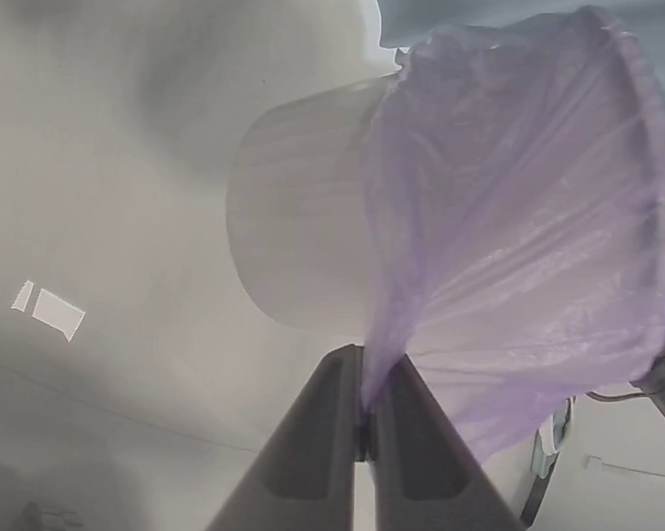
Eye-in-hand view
Along the camera's viewing axis, the point at 124,20 is 35 centimetres out.
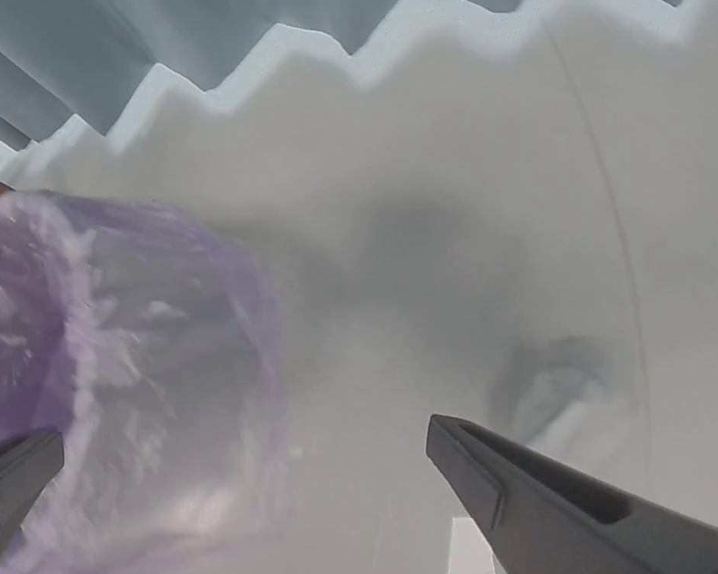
Along the camera's viewing axis, the point at 251,204 is 42 centimetres out.
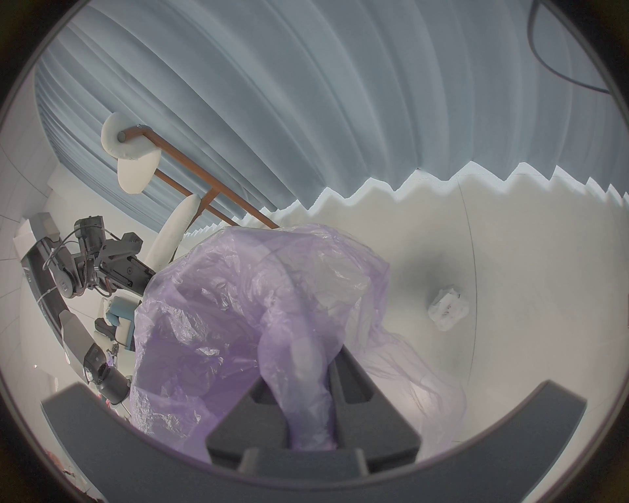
Along the camera's viewing axis, the point at 419,232 is 48 centimetres out.
